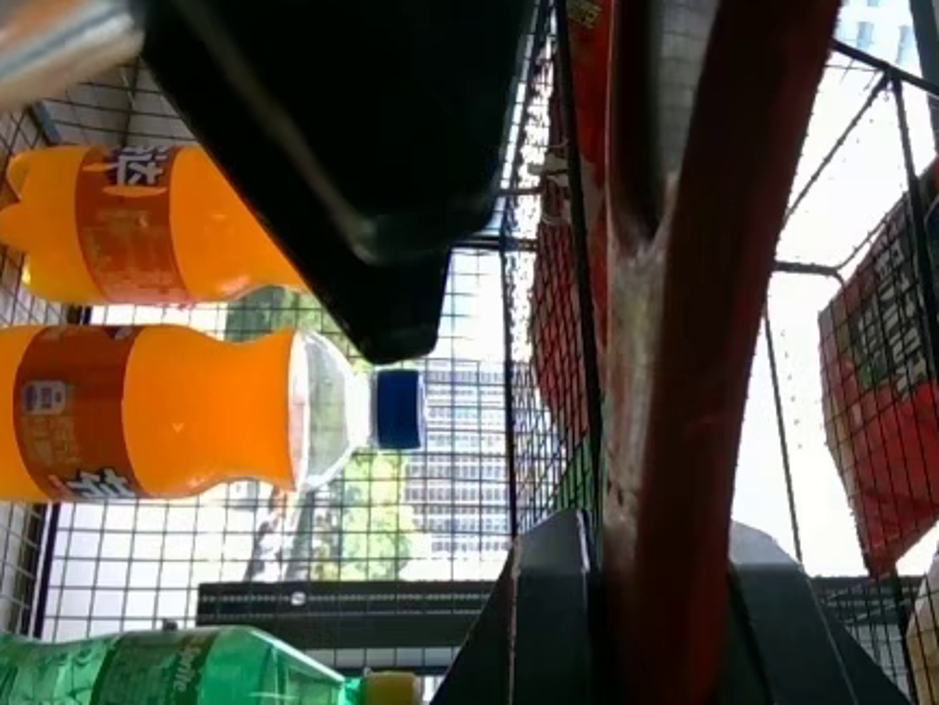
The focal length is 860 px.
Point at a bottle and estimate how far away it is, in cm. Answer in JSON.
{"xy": [70, 413], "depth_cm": 27.6}
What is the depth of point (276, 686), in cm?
26.1
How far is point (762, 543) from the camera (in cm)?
7.9
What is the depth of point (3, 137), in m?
0.327
